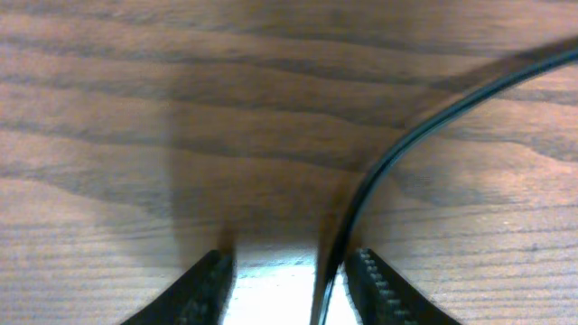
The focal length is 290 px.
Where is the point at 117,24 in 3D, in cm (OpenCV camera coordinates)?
(-4.7, -3.8, 7.9)

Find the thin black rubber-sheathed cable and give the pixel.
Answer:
(372,171)

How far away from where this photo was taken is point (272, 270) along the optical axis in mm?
96

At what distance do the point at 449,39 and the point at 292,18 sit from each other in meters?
0.04

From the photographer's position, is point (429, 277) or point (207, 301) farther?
point (429, 277)

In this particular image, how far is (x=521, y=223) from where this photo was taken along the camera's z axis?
96 millimetres

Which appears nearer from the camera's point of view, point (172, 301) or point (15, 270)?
point (172, 301)

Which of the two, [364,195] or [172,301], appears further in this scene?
[364,195]

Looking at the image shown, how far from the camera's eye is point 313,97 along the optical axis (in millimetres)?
85

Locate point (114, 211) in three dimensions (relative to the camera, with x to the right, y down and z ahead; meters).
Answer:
(-0.055, 0.015, 0.090)

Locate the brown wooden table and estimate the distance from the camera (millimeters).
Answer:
[136,107], 84 millimeters

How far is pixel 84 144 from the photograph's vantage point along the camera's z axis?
0.09m

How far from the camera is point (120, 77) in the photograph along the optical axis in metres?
0.08

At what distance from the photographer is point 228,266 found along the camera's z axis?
3.66 inches

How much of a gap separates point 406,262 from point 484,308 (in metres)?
0.04

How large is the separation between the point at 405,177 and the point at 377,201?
1.2 centimetres

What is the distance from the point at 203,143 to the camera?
0.09 meters

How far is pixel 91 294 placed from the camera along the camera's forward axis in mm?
96

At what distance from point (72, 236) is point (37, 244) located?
0.038ft
